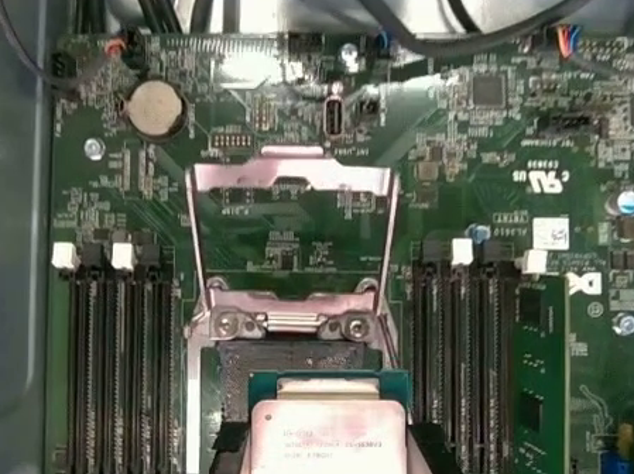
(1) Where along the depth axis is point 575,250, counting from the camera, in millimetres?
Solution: 207 millimetres, roughly.
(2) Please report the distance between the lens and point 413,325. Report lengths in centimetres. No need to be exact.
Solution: Depth: 20 centimetres.
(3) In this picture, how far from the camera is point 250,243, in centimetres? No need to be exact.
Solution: 20 centimetres or so.
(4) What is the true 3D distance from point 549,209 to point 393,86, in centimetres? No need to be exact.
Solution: Straight line: 7 centimetres.
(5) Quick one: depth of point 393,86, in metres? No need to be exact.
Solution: Estimated at 0.21 metres.
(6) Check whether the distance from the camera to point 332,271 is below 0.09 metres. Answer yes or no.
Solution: no
